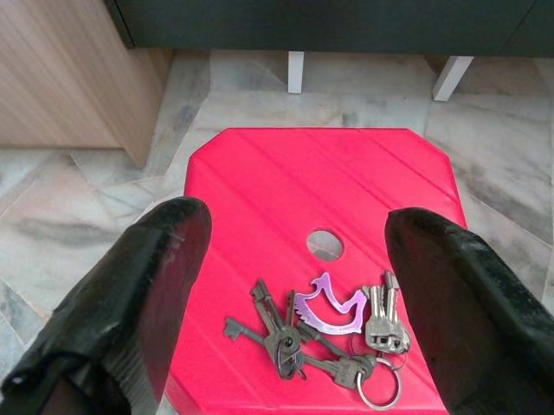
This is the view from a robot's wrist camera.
Distance of the point at <393, 68> from the lens? Reply in plain English. Answer: Approximately 101.8 cm.
Length of the straight line joining the point at <169, 236> and the point at <208, 81>? Reply in plain English. Answer: 101.6 cm
Which is further into the scene, the point at <341, 382> or the point at <284, 141>? Reply in plain English. Answer: Looks like the point at <284, 141>.
Can you tell me whether the point at <549, 107> or the point at <76, 93> is closer to the camera? Reply in plain English. Answer: The closer one is the point at <76, 93>.
Where along the depth axis is the point at <208, 81>, counting from the camera? Reply in plain English. Answer: Approximately 100.5 cm.
Guess how far the point at <169, 236> is from the lens. Reply in plain English. Answer: Around 7.1 cm.
How far is the point at <284, 141> from the point at <549, 107>? Reply in plain English. Answer: It comes to 96.1 cm.
